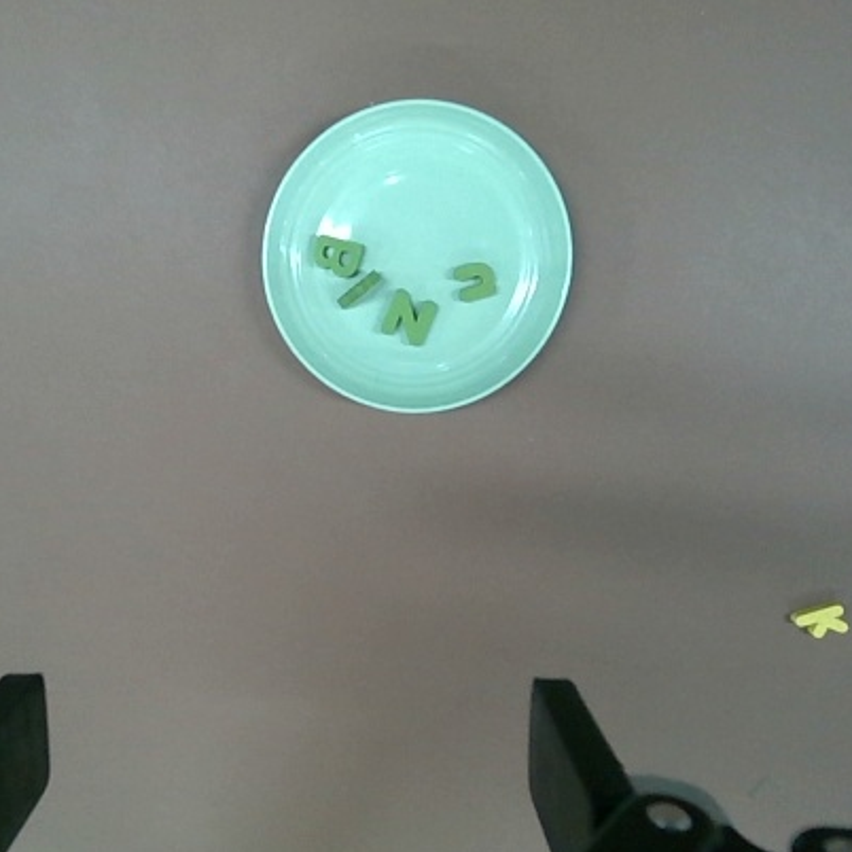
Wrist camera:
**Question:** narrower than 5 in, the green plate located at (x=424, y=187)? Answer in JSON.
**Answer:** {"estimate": false}

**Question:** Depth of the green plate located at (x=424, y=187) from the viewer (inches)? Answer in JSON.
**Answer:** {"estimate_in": 21.3}

